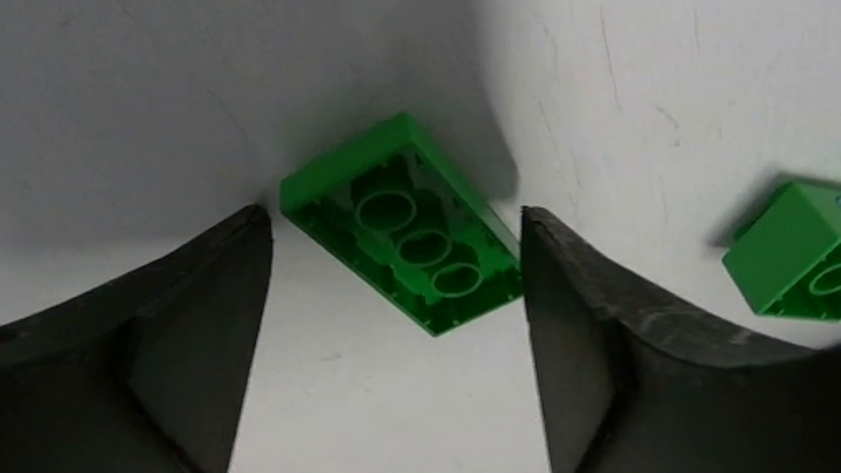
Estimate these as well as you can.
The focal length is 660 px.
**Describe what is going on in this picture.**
A gripper with two dark fingers is positioned around a green toy building brick that lies upside down on a pale, lightly marked surface. Another green brick is partly visible at the right edge, and a soft shadow covers the upper left of the surface.

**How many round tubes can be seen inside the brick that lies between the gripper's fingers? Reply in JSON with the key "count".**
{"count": 3}

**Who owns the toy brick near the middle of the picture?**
Can't tell from the photo.

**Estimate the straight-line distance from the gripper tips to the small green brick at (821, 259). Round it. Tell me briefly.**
About 10 cm straight-line.

